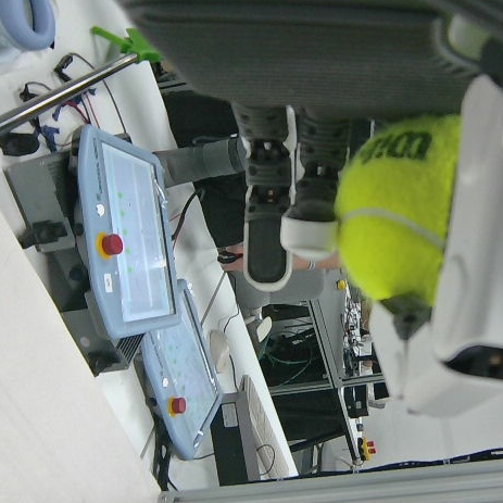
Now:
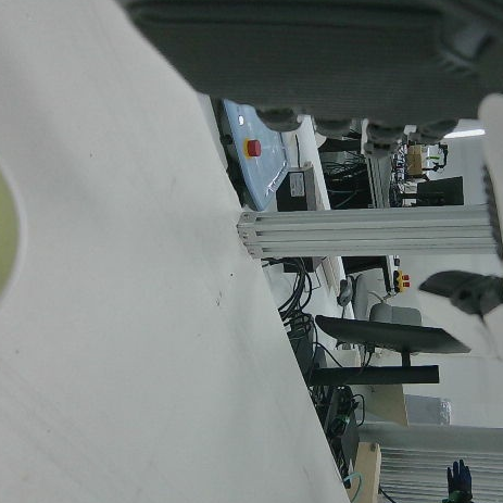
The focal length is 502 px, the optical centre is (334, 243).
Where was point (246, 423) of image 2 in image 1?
out of view
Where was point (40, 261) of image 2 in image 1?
out of view
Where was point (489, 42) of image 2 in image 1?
on the gripper
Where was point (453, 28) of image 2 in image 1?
on the gripper
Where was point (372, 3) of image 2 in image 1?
on the gripper
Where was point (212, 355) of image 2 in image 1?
out of view
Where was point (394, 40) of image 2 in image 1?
on the gripper
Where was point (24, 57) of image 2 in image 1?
out of view
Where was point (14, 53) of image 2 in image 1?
out of view
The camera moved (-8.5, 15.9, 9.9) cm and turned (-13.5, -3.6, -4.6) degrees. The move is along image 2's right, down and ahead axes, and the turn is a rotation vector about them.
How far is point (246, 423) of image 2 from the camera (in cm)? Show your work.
In image 1: out of view, so can't triangulate
Estimated depth ≈ 74.6 cm
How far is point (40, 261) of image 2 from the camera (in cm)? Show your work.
In image 1: out of view, so can't triangulate
Estimated depth ≈ 38.0 cm
